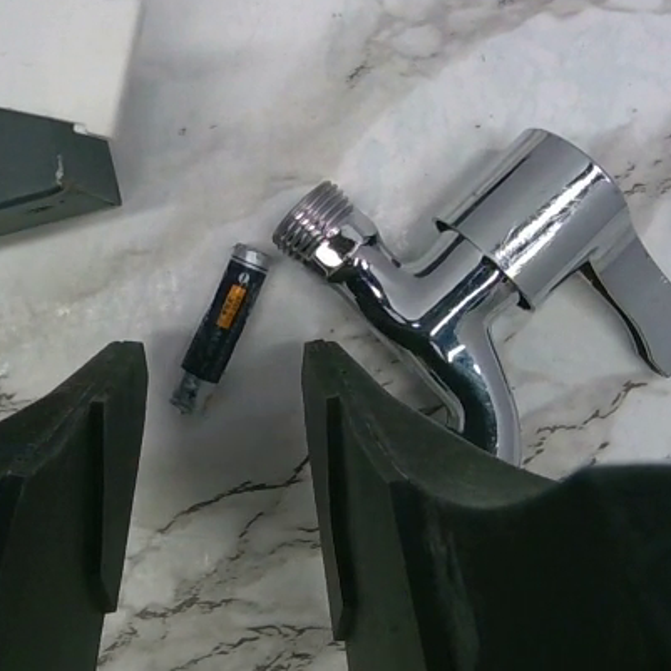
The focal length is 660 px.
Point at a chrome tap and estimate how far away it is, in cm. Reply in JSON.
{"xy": [497, 271], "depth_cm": 13.6}
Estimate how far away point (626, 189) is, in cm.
15.8
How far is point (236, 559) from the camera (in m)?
0.162
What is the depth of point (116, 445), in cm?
11.9
